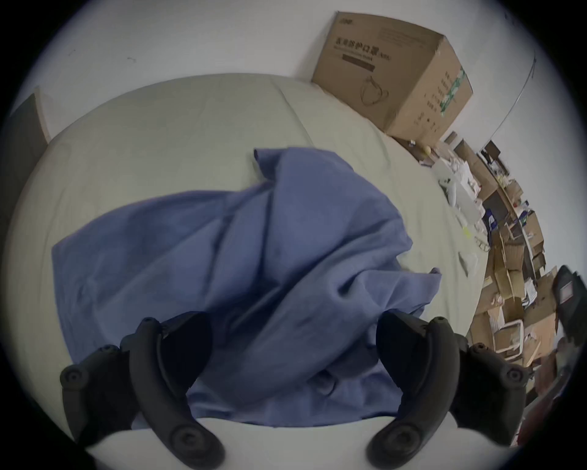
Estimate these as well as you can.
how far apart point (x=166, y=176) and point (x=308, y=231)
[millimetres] ~190 mm
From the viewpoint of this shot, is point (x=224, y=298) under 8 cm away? nope
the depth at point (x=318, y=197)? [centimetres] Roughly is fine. ~15 cm
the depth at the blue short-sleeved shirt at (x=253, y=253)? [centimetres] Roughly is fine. ~13 cm
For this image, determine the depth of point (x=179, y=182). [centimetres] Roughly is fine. ~17 cm
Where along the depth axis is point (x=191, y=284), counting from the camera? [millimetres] ~118 mm
